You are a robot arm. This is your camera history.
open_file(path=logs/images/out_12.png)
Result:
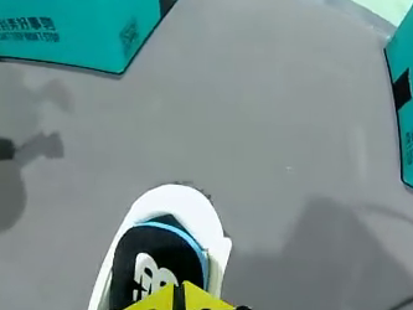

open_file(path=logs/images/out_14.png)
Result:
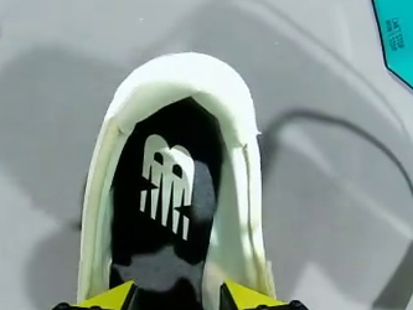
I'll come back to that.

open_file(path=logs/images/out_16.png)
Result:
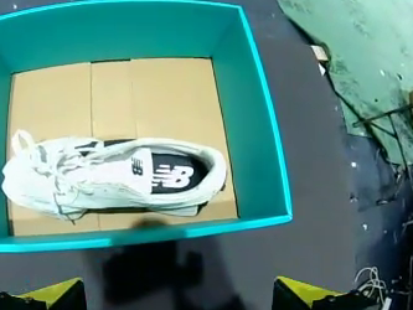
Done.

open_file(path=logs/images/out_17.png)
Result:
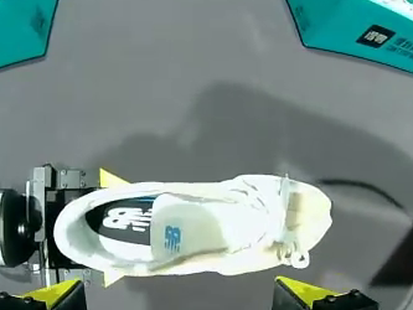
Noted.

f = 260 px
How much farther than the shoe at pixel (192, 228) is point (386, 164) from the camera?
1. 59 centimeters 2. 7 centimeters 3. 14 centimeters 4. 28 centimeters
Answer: 3
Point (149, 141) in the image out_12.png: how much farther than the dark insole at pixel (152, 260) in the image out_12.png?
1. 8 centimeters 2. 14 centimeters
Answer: 2
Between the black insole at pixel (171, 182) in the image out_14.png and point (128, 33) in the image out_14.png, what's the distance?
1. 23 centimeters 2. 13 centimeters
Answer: 2
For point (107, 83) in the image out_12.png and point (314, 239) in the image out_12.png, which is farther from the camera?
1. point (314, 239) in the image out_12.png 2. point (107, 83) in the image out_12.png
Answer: 2
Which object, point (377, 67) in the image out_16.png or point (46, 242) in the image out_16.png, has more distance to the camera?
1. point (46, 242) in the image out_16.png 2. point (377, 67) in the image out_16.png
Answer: 2
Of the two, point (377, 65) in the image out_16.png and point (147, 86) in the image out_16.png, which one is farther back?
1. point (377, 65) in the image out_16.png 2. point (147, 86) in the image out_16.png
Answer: 1
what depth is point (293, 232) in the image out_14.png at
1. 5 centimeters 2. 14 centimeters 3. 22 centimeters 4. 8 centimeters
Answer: 3
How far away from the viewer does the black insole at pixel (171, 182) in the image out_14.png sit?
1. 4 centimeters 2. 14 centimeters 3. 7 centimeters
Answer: 2
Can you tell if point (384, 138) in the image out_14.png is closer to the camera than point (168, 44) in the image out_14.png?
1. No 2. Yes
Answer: 1
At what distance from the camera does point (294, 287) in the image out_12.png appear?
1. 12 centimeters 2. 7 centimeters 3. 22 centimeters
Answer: 3
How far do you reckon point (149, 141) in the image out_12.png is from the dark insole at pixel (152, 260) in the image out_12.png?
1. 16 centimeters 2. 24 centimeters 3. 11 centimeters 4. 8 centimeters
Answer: 1
